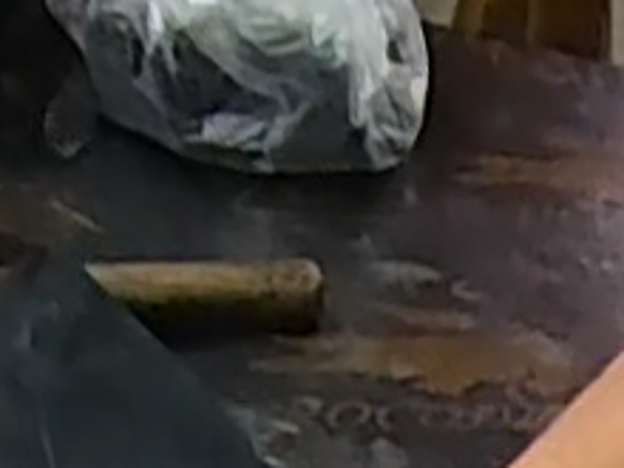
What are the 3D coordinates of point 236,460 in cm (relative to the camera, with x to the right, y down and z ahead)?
(-2.3, 6.8, 52.7)

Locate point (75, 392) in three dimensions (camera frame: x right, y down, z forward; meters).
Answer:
(-0.071, 0.047, 0.522)

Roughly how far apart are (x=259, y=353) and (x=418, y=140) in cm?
15.4

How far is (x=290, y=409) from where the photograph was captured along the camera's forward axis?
0.568 m

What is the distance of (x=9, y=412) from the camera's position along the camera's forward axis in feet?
1.698

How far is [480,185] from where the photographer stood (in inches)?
28.05

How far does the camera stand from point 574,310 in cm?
62.7

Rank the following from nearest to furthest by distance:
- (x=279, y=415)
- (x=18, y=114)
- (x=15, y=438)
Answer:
1. (x=15, y=438)
2. (x=279, y=415)
3. (x=18, y=114)

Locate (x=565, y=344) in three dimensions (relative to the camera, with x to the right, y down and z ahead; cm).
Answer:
(8.7, 3.8, 60.4)

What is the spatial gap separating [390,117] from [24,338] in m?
0.211

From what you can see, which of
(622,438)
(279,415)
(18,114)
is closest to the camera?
(622,438)

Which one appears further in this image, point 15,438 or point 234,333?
point 234,333

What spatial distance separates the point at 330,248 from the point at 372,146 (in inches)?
2.15

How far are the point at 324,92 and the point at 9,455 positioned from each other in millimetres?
219

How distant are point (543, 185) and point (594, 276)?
0.077 metres

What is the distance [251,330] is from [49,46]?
0.205 meters

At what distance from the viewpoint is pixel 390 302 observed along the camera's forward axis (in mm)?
630

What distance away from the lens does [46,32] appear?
2.433ft

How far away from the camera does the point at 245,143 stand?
700mm

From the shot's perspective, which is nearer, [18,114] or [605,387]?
[605,387]

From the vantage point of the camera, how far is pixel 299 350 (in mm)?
599

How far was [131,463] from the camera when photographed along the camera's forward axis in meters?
0.509

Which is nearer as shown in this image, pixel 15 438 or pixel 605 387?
pixel 605 387
